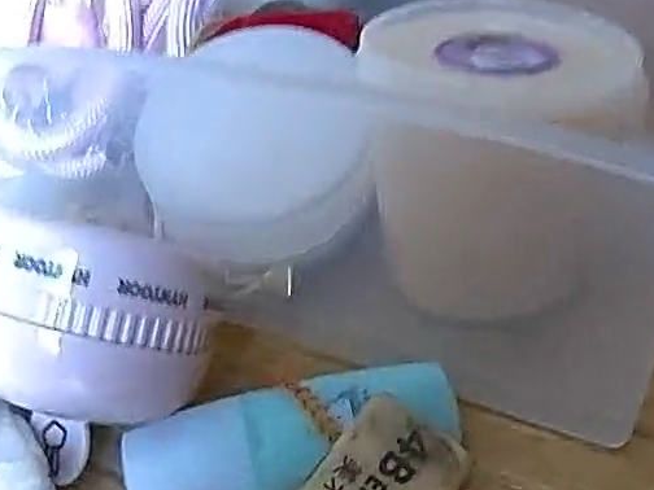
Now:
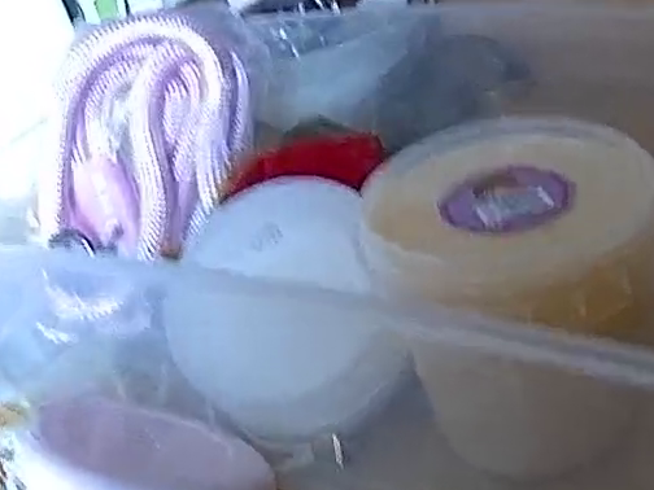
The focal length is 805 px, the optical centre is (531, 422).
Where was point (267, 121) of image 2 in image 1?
[235, 1]
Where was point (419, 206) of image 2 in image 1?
[404, 49]
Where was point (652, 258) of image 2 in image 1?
[629, 117]
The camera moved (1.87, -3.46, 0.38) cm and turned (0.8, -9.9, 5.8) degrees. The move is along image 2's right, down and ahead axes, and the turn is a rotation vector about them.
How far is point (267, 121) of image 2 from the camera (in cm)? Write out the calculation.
Same point in image 1: (235, 1)
Lens distortion: too large to triangulate
Depth by eye ≈ 27.1 cm
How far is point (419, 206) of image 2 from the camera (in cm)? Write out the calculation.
Same point in image 1: (404, 49)
Lens distortion: too large to triangulate
Depth by eye ≈ 17.2 cm
